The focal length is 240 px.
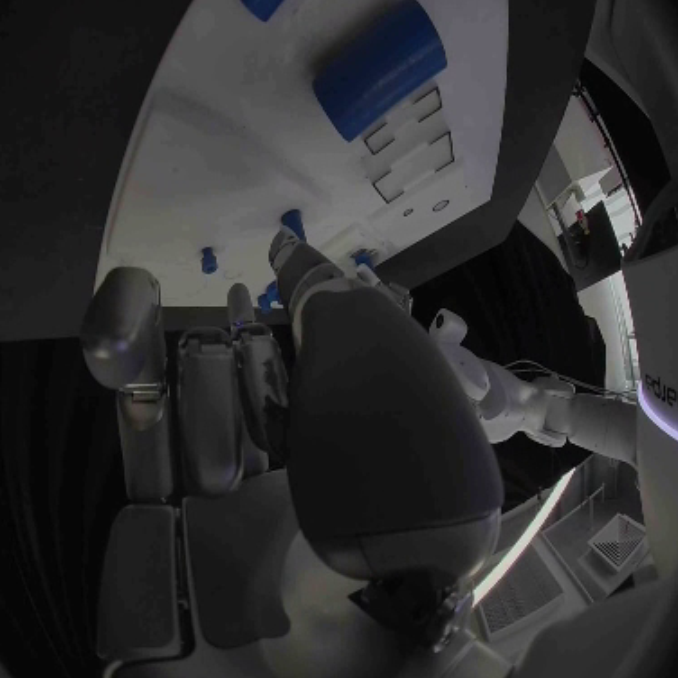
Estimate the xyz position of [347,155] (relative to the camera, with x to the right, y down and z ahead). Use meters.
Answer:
(0.009, -0.108, 0.160)

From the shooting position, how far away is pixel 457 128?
0.161 metres

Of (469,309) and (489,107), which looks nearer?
(489,107)

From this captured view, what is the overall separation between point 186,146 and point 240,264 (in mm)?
125

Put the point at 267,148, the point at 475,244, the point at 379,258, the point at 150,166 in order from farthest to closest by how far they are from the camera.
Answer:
1. the point at 475,244
2. the point at 379,258
3. the point at 267,148
4. the point at 150,166

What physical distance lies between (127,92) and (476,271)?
1.454 m

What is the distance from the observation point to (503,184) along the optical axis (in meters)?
0.288

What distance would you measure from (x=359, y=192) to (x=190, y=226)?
148 millimetres

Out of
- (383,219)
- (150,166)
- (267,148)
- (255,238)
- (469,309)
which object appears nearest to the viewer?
(150,166)

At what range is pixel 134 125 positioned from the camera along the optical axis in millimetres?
75

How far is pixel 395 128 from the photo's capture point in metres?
0.133

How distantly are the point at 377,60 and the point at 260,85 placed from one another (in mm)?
57

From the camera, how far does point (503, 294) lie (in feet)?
4.021

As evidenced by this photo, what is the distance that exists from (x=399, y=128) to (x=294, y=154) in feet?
0.231

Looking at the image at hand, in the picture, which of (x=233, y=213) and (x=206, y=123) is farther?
(x=233, y=213)

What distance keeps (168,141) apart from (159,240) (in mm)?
72

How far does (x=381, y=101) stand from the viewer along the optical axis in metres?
0.091

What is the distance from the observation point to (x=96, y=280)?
14.6cm

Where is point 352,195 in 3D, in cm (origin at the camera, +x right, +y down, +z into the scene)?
(1.5, -10.6, 21.0)

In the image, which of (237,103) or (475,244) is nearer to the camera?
(237,103)

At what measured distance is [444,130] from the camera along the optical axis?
13.9 cm

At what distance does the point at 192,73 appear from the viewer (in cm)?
6.8

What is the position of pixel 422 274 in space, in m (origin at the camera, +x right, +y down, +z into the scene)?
(0.228, -0.135, 0.628)
